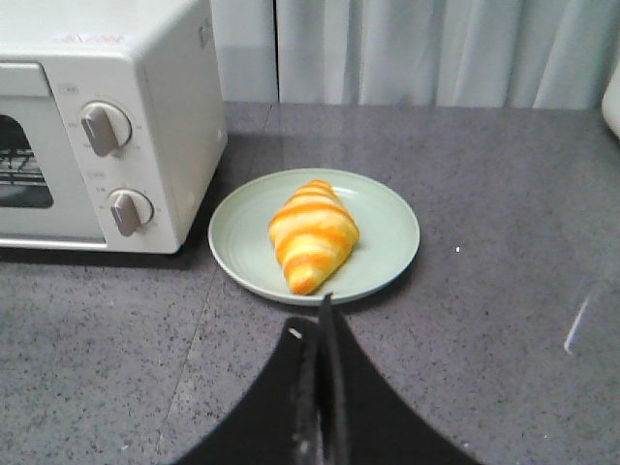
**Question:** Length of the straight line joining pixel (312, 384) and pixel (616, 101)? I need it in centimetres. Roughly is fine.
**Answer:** 68

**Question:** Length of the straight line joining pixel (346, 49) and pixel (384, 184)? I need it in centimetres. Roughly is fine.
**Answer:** 24

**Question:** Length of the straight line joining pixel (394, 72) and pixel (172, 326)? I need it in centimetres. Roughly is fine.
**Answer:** 49

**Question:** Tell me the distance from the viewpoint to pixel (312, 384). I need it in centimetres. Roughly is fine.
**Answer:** 9

